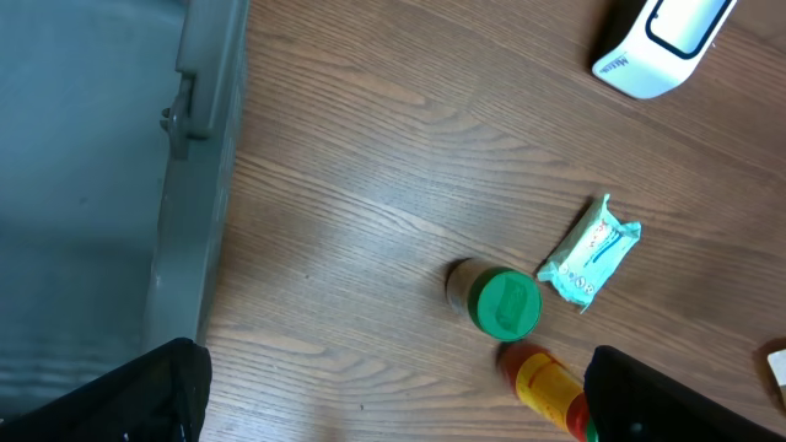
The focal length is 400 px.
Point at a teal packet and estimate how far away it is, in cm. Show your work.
Position in the image: (582, 263)
Edges: (560, 293), (615, 219)
Apparent span = √((615 - 560)² + (293 - 219)²) = 92 px
True span ≈ 10.2 cm
Distance = focal length · true span / apparent span = 400 · 10.2 / 92 = 44.3 cm
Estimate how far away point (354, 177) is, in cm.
41.4
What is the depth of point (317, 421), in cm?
41.8
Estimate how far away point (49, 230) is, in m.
0.354
